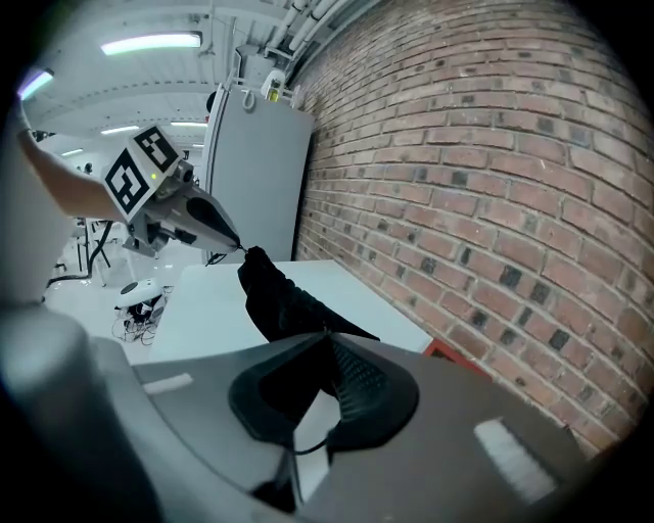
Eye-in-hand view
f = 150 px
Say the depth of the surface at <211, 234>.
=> 6.6 in
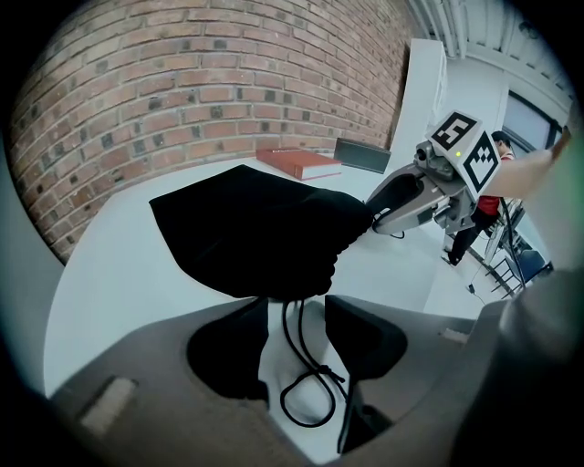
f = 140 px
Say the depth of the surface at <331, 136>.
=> 25.3 in
